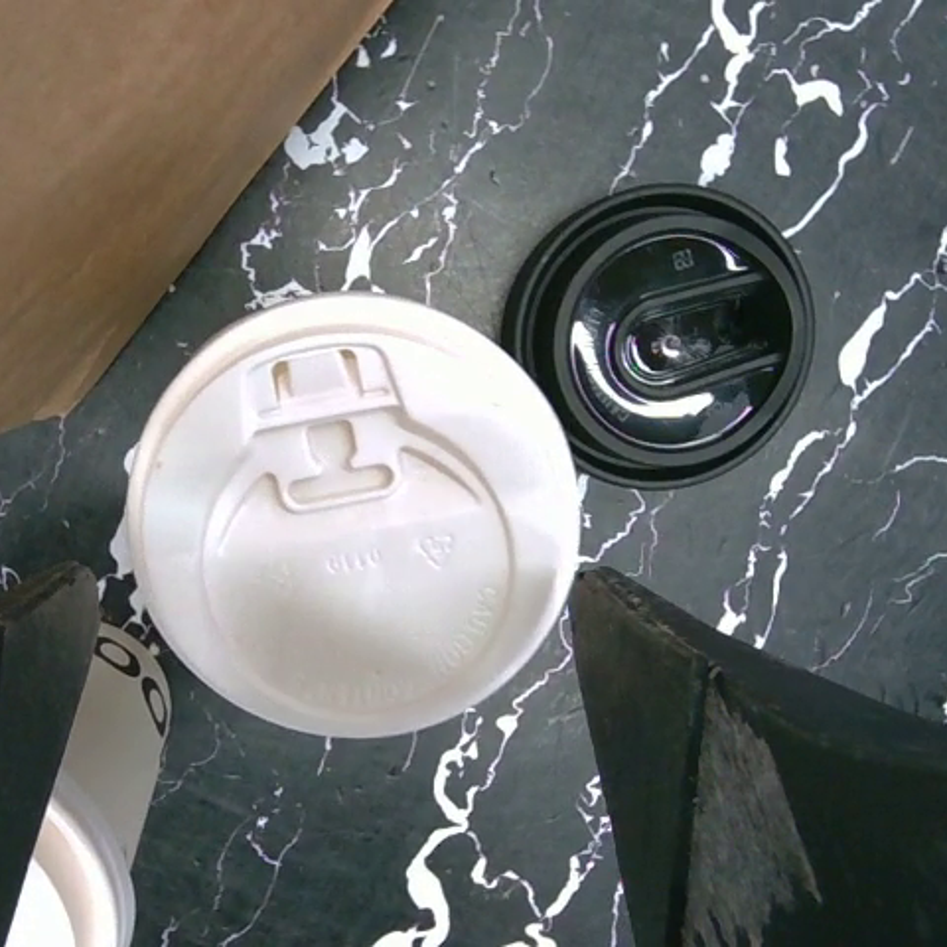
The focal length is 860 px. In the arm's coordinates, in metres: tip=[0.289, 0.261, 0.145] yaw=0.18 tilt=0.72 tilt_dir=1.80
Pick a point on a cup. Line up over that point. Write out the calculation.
Cup: pixel (77, 908)
Where the gripper would land: (332, 566)
Offset right in the picture: about -0.055 m
Offset up in the picture: about -0.075 m
Picture right, in the arm's axes = (cos(yaw), sin(yaw)) = (cos(0.18), sin(0.18)) = (0.984, 0.179)
Picture up, in the arm's axes = (-sin(yaw), cos(yaw)) = (-0.179, 0.984)
Move = offset right * picture right + offset up * picture up = -0.055 * (0.984, 0.179) + (-0.075) * (-0.179, 0.984) = (-0.041, -0.084) m
Target = tip + move = (0.289, 0.261) + (-0.041, -0.084) = (0.248, 0.177) m
Length of the move = sqrt((-0.041)^2 + (-0.084)^2) = 0.093 m
Lined up before moving (within 0.02 m)? 0.093 >= 0.02, so no
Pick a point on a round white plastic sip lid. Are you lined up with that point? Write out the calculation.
Round white plastic sip lid: pixel (356, 498)
Where the gripper would land: (332, 566)
Offset right in the picture: about 0.004 m
Offset up in the picture: about 0.013 m
Picture right, in the arm's axes = (cos(yaw), sin(yaw)) = (cos(0.18), sin(0.18)) = (0.984, 0.179)
Picture up, in the arm's axes = (-sin(yaw), cos(yaw)) = (-0.179, 0.984)
Move = offset right * picture right + offset up * picture up = 0.004 * (0.984, 0.179) + 0.013 * (-0.179, 0.984) = (0.002, 0.014) m
Target = tip + move = (0.289, 0.261) + (0.002, 0.014) = (0.291, 0.275) m
Length of the move = sqrt(0.002^2 + 0.014^2) = 0.014 m
Lined up (within 0.02 m)? 0.014 < 0.02, so yes
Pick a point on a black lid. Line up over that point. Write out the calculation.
Black lid: pixel (657, 310)
Where the gripper would land: (332, 566)
Offset right in the picture: about 0.085 m
Offset up in the picture: about 0.051 m
Picture right, in the arm's axes = (cos(yaw), sin(yaw)) = (cos(0.18), sin(0.18)) = (0.984, 0.179)
Picture up, in the arm's axes = (-sin(yaw), cos(yaw)) = (-0.179, 0.984)
Move = offset right * picture right + offset up * picture up = 0.085 * (0.984, 0.179) + 0.051 * (-0.179, 0.984) = (0.075, 0.065) m
Target = tip + move = (0.289, 0.261) + (0.075, 0.065) = (0.364, 0.326) m
Length of the move = sqrt(0.075^2 + 0.065^2) = 0.099 m
Lined up before moving (within 0.02 m)? 0.099 >= 0.02, so no
